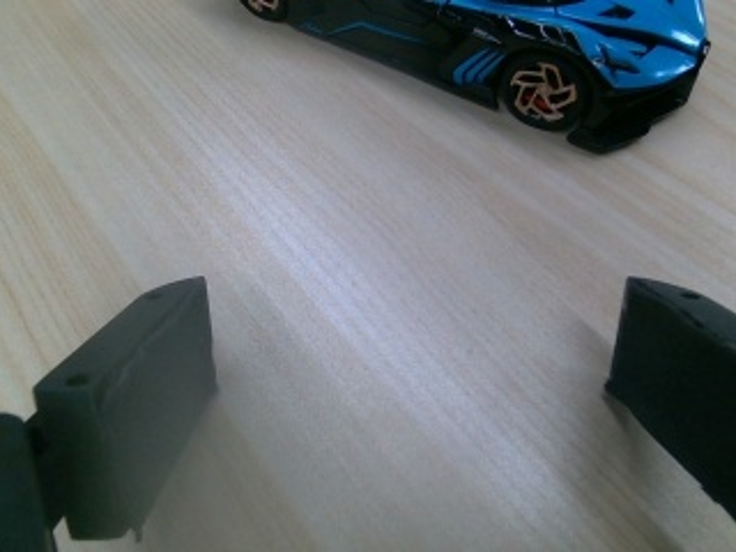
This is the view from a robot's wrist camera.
Q: Does the spot at column 380, row 493 fall at a range of less than 0.06 m from the camera? Write 1 for yes and 0 for no.
A: 0
Q: depth of the spot at column 175, row 293
Tell me briefly.
A: I'd estimate 0.078 m.
Q: Has the spot at column 254, row 221 got more than 0.064 m of space between it and the camera? Write 1 for yes and 0 for no.
A: 1
